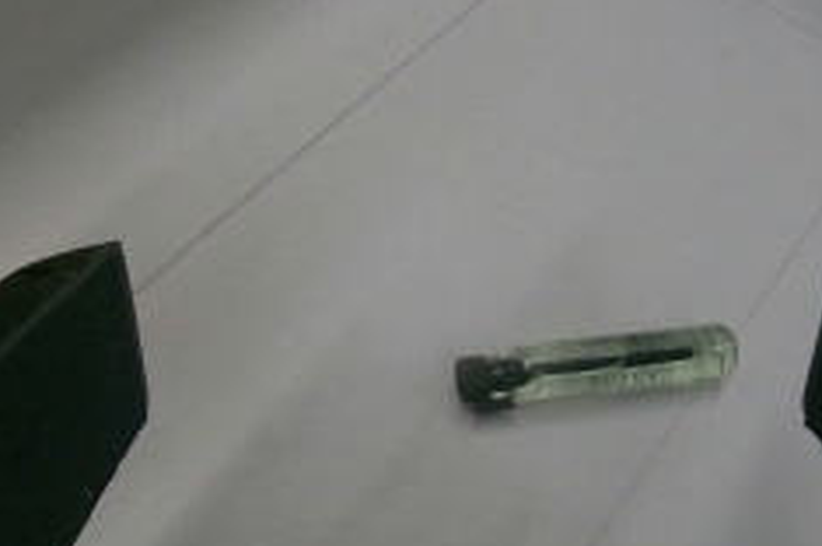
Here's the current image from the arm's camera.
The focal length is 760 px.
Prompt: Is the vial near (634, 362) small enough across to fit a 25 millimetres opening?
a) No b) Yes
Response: b

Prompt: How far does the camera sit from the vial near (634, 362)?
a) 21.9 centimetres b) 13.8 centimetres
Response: b

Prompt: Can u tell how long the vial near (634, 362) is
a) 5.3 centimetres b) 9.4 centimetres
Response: a

